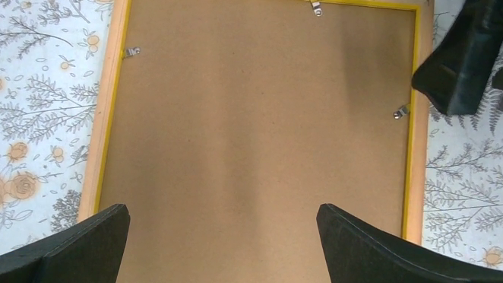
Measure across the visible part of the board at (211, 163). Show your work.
Physical size ≈ 34.6 cm
Edge pixels: (88, 157), (423, 174)
Apparent size = sqrt((423 - 88)^2 + (174 - 157)^2) = 335 px
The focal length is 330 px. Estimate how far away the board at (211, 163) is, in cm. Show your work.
Depth = focal length * physical size / apparent size = 330 * 34.6 / 335 = 34.1 cm
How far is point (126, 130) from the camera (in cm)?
34.7
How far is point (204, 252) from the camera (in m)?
0.330
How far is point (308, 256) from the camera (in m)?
0.329
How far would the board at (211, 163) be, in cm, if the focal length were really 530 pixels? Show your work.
Depth = focal length * physical size / apparent size = 530 * 34.6 / 335 = 54.7 cm
